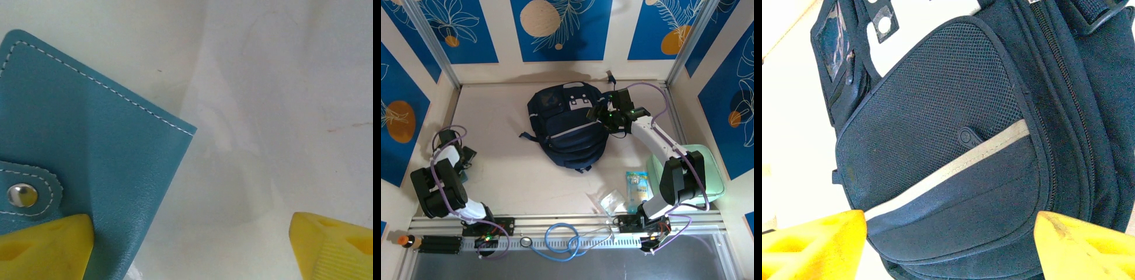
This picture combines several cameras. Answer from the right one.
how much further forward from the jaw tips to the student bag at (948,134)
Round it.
Roughly 3 inches.
